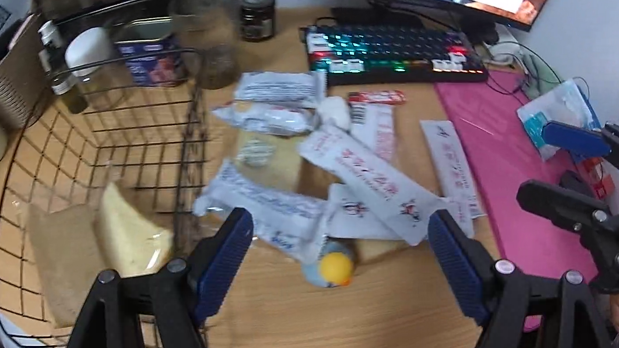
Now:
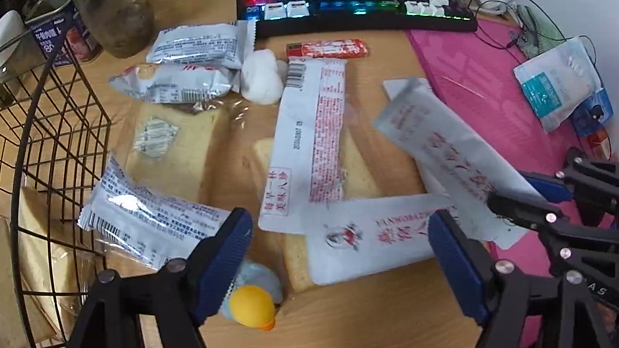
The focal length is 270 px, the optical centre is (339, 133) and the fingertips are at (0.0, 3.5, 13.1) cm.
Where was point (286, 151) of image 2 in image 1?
[356, 166]
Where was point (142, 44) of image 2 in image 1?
[228, 80]
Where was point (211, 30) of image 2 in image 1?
[292, 77]
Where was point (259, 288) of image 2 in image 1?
[342, 254]
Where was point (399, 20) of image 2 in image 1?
[428, 76]
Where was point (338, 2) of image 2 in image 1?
[383, 61]
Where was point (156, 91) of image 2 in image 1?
[248, 122]
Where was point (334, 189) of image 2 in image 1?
[390, 195]
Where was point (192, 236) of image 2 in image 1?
[298, 214]
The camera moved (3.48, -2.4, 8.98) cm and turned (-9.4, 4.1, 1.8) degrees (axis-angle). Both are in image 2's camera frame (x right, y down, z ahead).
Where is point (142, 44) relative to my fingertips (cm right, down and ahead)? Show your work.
Match in image 1: (228, 80)
Lens distortion: too large to triangulate
Estimated depth ≈ 21.7 cm
Right of the camera ≈ -20.6 cm
Down from the camera ≈ -9.4 cm
Offset = (right, down, depth) − fingertips = (-20.6, -9.4, 21.7) − (0.0, 3.5, 13.1) = (-20.6, -12.9, 8.6) cm
Between the fingers? no
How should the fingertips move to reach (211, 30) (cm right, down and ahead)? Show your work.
Match in image 1: (292, 77)
Lens distortion: too large to triangulate
Estimated depth ≈ 21.2 cm
Right of the camera ≈ -11.6 cm
Down from the camera ≈ -9.3 cm
Offset = (right, down, depth) − fingertips = (-11.6, -9.3, 21.2) − (0.0, 3.5, 13.1) = (-11.6, -12.8, 8.1) cm
Between the fingers? no
